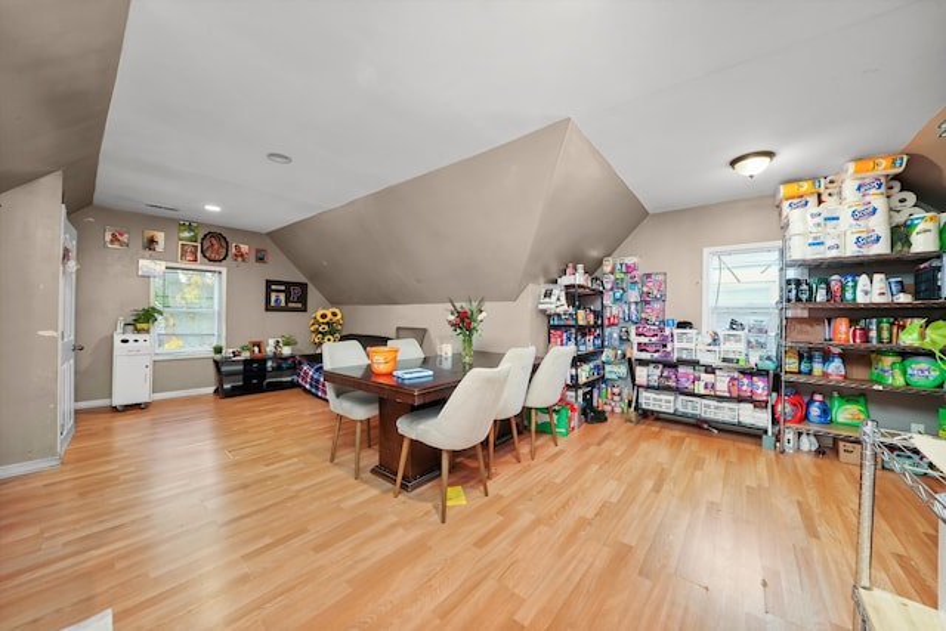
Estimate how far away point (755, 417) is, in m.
3.514
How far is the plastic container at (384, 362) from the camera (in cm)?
264.8
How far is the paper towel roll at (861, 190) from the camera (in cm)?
293.8
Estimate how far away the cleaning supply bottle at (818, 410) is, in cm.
337.0
